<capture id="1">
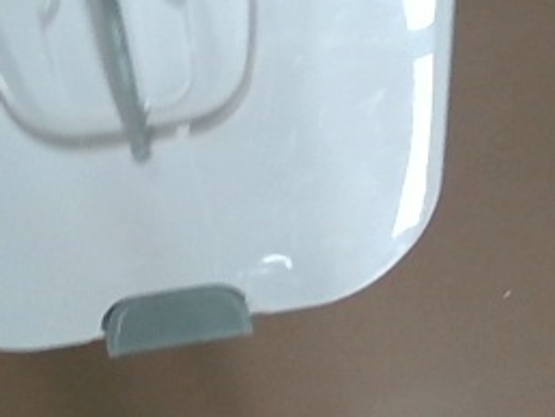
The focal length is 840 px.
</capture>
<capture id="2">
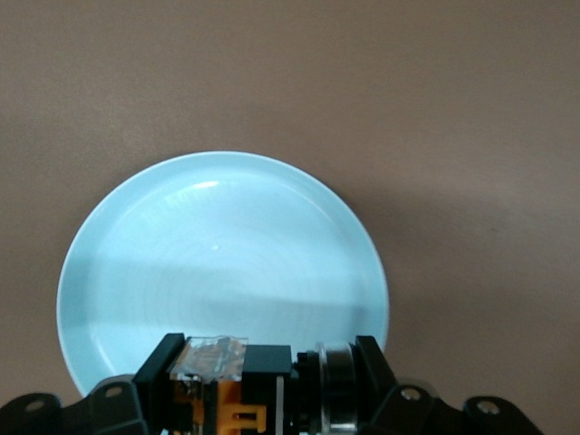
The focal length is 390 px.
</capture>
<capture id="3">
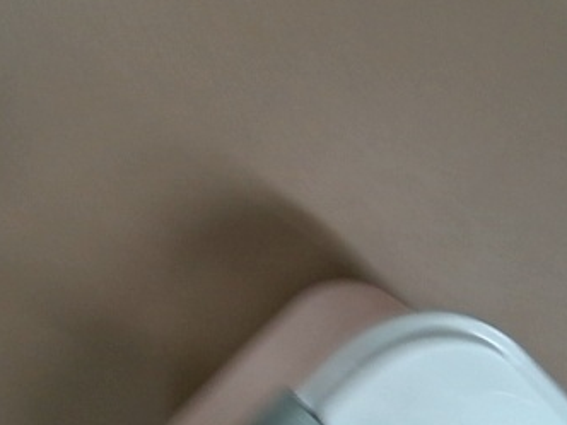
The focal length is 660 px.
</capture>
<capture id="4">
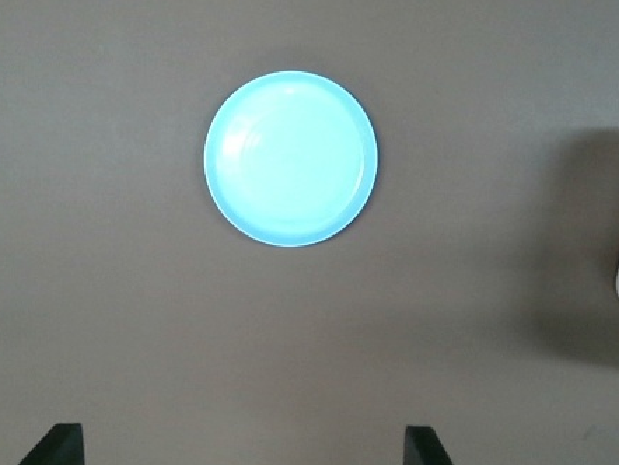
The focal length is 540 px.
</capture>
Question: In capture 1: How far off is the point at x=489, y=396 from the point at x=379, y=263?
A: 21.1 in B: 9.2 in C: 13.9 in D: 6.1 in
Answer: C

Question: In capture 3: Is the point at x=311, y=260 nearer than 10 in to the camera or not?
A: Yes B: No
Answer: B

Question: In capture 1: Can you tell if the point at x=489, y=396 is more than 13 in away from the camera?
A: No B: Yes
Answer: B

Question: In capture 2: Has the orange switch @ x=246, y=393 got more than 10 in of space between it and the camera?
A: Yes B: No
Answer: B

